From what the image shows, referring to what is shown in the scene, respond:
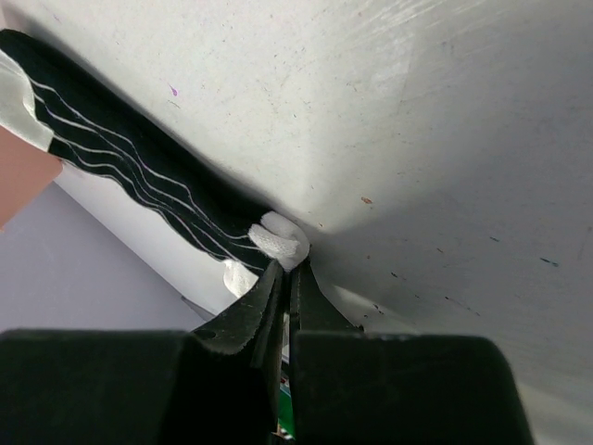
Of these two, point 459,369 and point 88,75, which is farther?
point 88,75

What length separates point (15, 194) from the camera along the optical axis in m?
0.33

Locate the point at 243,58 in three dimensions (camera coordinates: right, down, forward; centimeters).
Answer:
(-1.3, -3.5, 7.8)

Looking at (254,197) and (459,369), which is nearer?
(459,369)

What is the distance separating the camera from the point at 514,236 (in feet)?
0.23

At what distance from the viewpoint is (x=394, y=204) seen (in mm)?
84

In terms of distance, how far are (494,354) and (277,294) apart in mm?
76

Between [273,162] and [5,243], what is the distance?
701mm

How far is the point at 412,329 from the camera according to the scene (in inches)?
5.25

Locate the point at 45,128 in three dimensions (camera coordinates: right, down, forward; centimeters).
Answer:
(-12.9, -4.6, 18.0)

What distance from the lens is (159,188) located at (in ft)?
0.50

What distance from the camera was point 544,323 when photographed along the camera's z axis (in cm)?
8.3

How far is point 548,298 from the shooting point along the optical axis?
0.249ft

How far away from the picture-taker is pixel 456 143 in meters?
0.06

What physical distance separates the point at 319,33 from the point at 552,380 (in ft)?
0.35

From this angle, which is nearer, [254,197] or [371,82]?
[371,82]

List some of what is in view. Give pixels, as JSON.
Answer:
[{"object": "striped sock", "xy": [139, 185]}]

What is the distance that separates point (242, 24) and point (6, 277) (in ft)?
2.40
